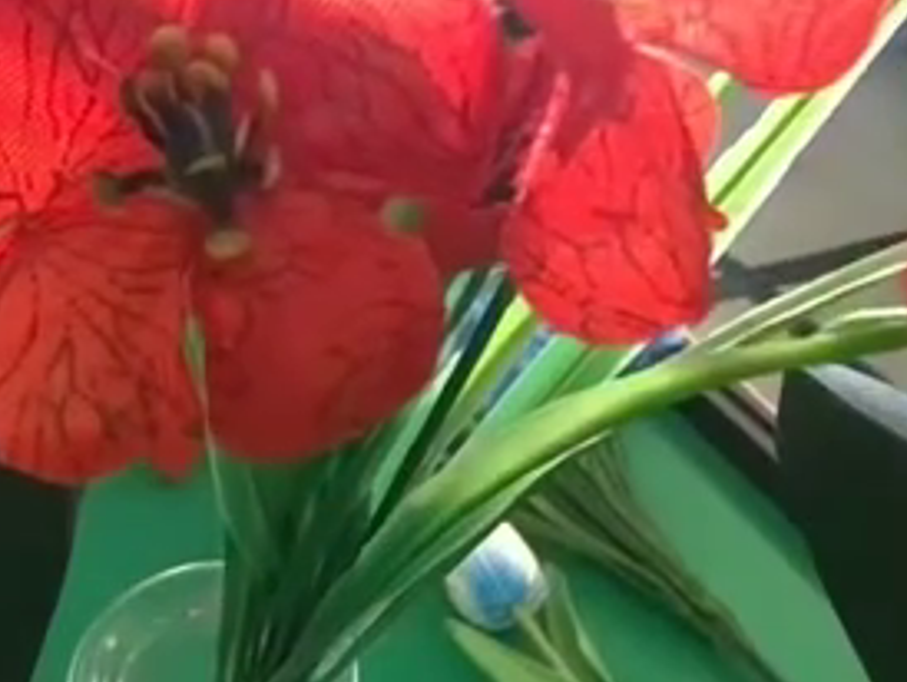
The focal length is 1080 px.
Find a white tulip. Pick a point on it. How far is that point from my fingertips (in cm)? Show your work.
Where the fingertips would meet: pixel (462, 418), depth ≈ 10.9 cm
White tulip: pixel (501, 581), depth ≈ 34.3 cm
Ahead = object depth - fingertip depth = 34.3 - 10.9 = 23.4 cm
Right of the fingertips ≈ 3.5 cm
Down from the fingertips ≈ 9.2 cm
Total distance = √(ahead² + right² + down²) = √(23.4² + 3.5² + 9.2²) = 25.4 cm
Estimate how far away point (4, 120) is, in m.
0.067
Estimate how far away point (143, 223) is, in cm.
7.0
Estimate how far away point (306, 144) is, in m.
0.070
